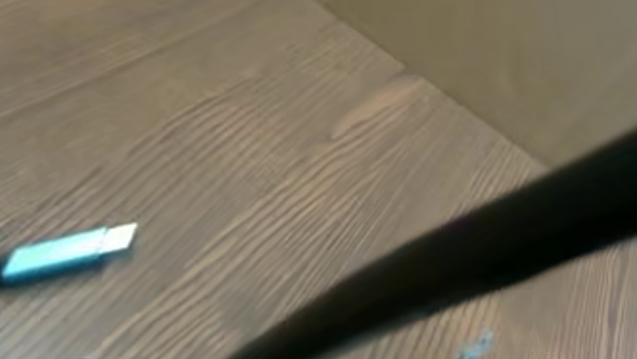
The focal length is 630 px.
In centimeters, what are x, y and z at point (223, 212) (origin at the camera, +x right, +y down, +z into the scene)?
(-8.8, 3.0, 57.4)

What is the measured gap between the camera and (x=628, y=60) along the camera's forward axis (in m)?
0.79

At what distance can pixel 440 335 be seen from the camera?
1.934 feet

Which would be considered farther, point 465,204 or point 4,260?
point 465,204

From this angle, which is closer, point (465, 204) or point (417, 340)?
point (417, 340)

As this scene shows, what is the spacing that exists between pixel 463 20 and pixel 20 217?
627 mm

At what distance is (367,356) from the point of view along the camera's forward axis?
1.760 ft

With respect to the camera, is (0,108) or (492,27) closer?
(0,108)

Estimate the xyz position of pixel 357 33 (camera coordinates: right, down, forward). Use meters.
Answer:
(0.057, -0.216, 0.929)

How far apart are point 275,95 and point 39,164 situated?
299 mm

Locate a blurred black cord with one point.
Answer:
(497, 240)

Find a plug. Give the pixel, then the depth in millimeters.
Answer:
(77, 252), 478 millimeters

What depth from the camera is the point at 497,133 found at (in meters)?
0.91

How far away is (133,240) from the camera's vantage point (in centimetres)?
50.8

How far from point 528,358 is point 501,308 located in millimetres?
56

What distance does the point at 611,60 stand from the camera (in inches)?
31.42

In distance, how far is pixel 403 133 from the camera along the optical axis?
79.9cm

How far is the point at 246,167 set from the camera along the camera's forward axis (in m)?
0.63

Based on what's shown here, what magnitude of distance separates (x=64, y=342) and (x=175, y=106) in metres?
0.29
